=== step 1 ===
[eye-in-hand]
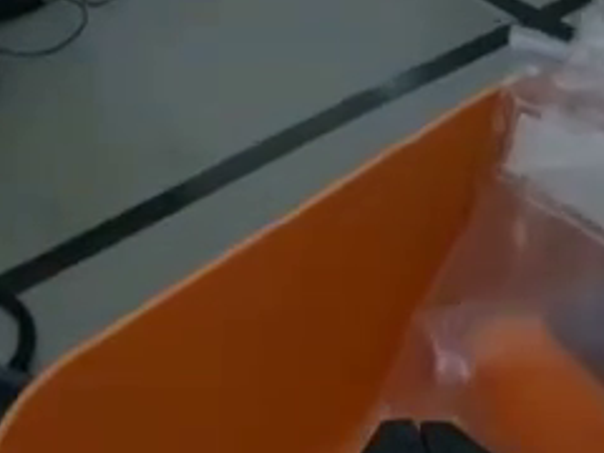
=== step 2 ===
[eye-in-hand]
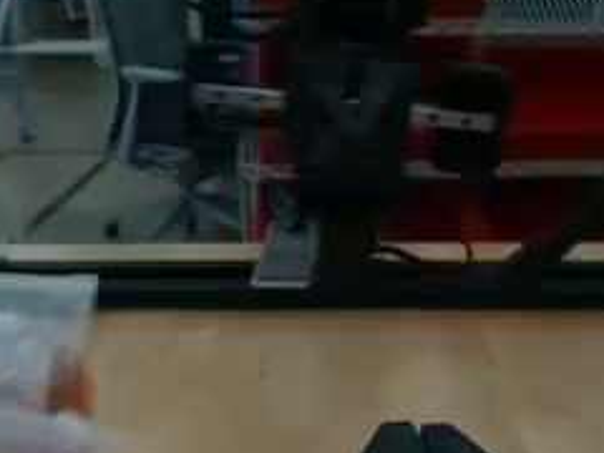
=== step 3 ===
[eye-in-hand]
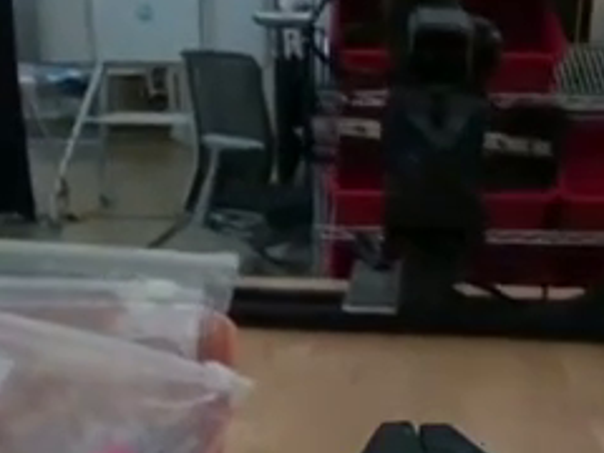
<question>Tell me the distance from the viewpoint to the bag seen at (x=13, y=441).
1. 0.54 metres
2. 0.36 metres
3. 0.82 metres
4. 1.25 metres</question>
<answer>2.</answer>
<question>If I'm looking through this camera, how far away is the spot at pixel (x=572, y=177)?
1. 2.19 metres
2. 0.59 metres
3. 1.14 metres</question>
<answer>1.</answer>
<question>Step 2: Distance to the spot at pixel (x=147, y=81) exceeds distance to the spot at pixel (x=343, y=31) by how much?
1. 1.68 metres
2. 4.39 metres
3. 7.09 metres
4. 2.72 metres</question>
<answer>4.</answer>
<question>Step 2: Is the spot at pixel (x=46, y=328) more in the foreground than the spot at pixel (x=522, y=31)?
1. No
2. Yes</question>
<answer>2.</answer>
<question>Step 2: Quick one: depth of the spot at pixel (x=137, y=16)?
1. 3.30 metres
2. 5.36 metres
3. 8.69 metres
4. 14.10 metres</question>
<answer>1.</answer>
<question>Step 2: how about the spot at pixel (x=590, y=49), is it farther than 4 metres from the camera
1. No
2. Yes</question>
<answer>1.</answer>
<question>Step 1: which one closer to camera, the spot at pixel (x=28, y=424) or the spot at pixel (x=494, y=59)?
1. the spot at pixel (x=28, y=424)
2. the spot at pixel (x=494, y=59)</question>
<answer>1.</answer>
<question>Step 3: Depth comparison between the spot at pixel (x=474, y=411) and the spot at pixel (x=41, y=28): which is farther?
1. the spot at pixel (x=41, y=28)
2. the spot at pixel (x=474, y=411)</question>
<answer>1.</answer>
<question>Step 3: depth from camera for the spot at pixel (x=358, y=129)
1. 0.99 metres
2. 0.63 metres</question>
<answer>2.</answer>
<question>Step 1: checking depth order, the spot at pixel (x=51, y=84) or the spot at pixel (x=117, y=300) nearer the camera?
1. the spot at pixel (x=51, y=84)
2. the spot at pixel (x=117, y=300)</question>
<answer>2.</answer>
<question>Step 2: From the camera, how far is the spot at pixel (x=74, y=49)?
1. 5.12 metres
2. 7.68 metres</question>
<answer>1.</answer>
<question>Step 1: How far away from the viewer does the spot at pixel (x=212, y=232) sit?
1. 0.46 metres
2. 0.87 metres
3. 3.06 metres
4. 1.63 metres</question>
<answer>4.</answer>
